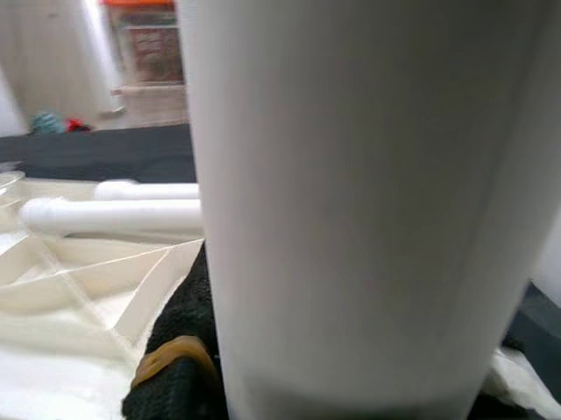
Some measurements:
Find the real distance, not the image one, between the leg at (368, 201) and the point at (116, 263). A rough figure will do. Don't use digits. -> twenty-five centimetres
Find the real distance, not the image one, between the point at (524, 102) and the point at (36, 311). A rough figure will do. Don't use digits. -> twenty-six centimetres
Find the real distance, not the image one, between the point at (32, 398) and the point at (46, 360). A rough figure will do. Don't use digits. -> two centimetres
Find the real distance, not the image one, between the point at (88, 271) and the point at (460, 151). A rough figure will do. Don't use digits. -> twenty-seven centimetres
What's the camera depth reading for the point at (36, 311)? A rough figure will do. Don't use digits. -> twenty-two centimetres
